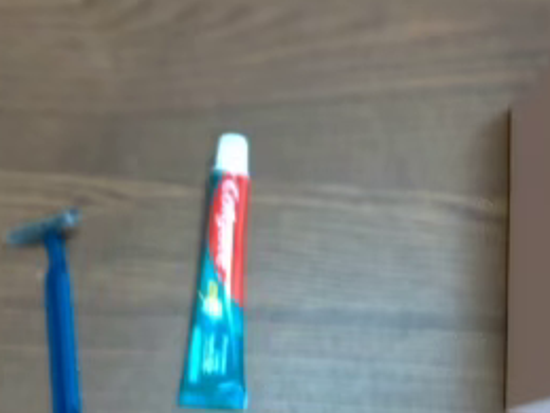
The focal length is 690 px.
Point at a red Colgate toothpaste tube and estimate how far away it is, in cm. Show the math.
Location: (214, 365)
Opposite edges: (212, 407), (215, 163)
Size in the image = sqrt((215 - 212)**2 + (407 - 163)**2) = 244 px
True size ~ 12.8 cm
Distance from the camera = focal length * true size / size in the image = 690 * 12.8 / 244 = 36.2 cm
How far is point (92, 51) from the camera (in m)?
0.40
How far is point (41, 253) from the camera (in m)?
0.36
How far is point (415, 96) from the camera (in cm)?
41.3
